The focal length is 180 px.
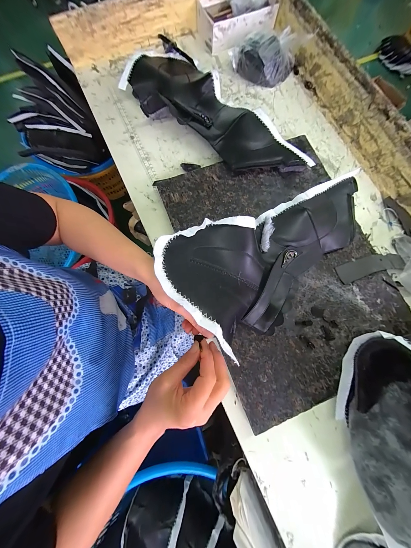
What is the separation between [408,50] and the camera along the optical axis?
4.575 feet

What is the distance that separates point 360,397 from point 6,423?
0.449m

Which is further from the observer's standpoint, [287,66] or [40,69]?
[40,69]

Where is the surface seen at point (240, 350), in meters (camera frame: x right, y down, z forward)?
(0.062, 0.135, 0.318)

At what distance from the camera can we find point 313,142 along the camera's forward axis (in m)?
0.429

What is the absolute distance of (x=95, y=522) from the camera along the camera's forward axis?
0.745ft

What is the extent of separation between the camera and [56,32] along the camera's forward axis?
0.425 metres

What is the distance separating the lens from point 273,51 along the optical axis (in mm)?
416

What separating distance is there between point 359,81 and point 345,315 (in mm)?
491

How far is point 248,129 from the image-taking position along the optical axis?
38.2 cm

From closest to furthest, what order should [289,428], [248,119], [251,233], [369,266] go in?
[251,233] → [289,428] → [369,266] → [248,119]

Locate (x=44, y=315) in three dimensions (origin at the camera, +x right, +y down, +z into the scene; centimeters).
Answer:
(-16.8, 4.3, 18.9)

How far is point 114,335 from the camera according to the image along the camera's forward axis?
12.95 inches

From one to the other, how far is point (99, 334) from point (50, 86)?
48.20 inches

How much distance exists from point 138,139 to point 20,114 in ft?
3.100

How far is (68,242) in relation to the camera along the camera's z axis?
29.7 centimetres

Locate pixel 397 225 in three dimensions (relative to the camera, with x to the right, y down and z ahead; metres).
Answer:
(0.415, -0.104, 0.391)

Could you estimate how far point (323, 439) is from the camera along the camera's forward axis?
12.21 inches

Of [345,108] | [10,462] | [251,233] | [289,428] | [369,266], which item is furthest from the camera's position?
[345,108]

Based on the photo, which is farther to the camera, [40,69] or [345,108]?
[40,69]

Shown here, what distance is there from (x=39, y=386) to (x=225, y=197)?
1.304 feet

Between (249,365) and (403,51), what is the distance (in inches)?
103.50

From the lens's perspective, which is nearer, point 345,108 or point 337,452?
point 337,452
